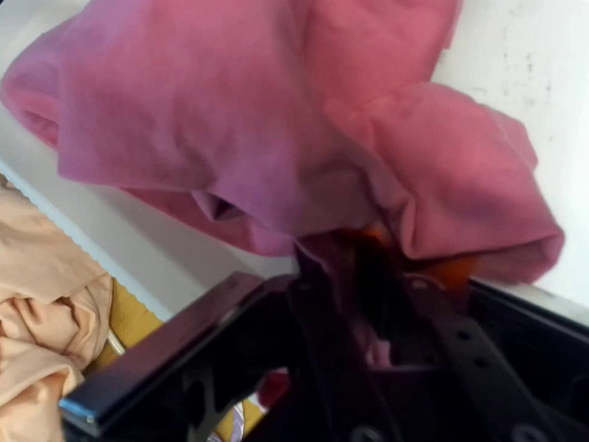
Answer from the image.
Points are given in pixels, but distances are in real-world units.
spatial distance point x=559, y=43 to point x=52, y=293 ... 340 millimeters.
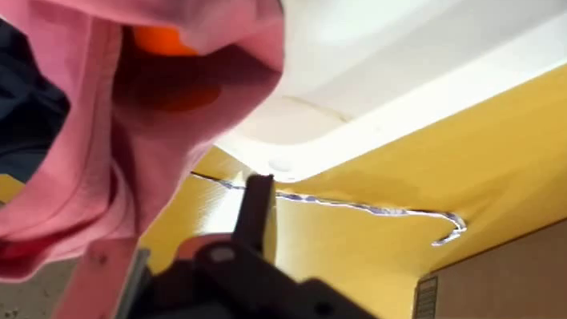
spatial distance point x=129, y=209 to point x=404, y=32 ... 108 millimeters.
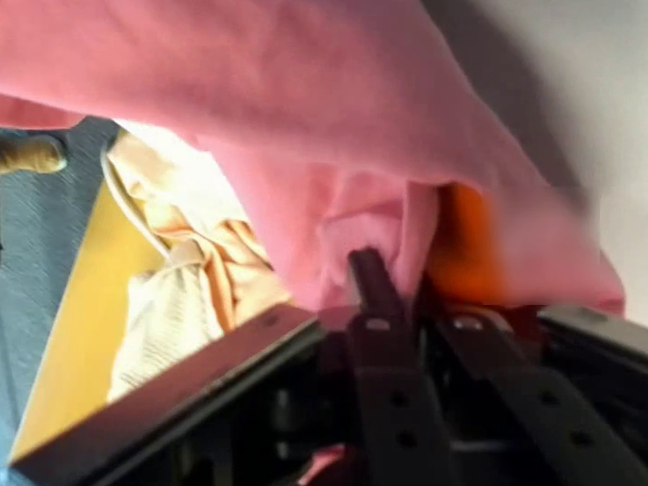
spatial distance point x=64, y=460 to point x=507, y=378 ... 66 millimeters.
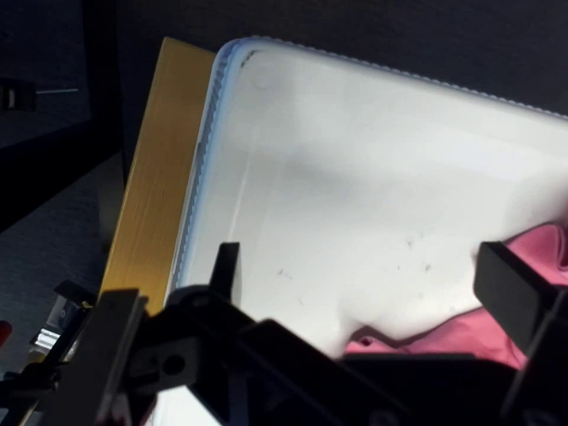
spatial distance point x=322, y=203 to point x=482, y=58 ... 1029 millimeters.
